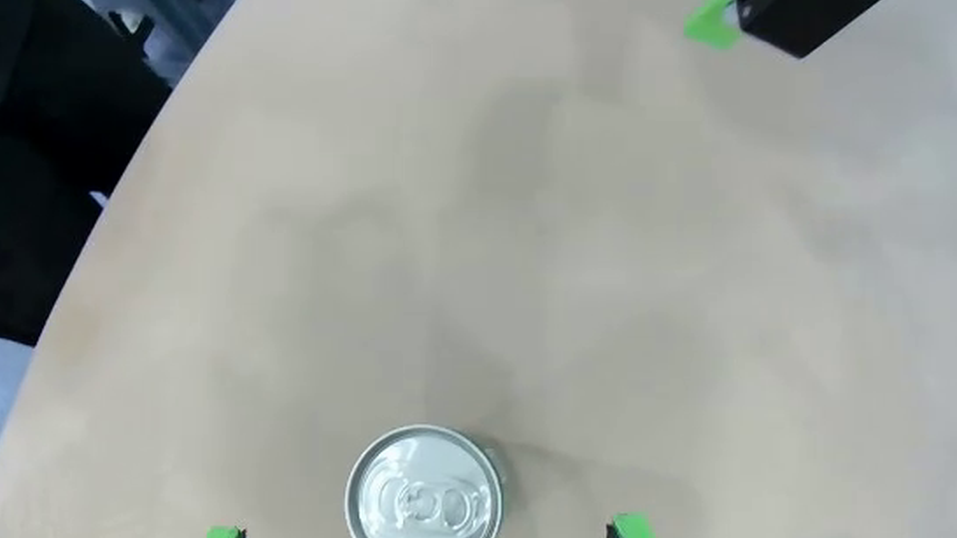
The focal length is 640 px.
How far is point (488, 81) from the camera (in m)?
0.362
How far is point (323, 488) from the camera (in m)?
0.344
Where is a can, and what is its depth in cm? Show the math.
Location: (425, 503)
Edges: (346, 503), (502, 503)
Apparent size = 502 - 346 = 156 px
Physical size ≈ 5.2 cm
Distance from the camera = focal length · physical size / apparent size = 640 · 5.2 / 156 = 21.3 cm
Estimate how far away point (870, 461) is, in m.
0.291
